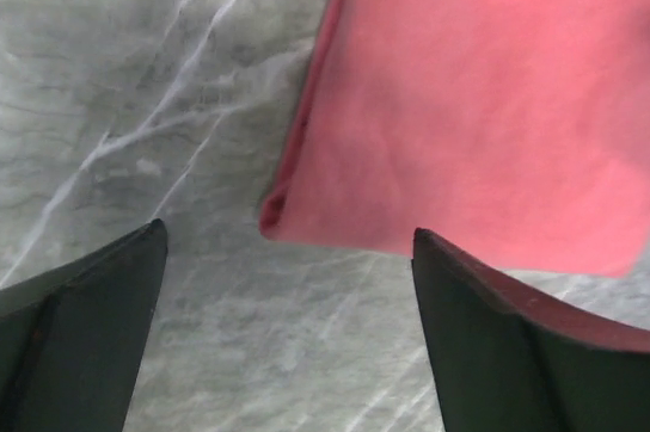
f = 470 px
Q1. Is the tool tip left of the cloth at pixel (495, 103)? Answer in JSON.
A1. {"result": true}

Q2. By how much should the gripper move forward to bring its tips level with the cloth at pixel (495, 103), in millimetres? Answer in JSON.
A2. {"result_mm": 74}

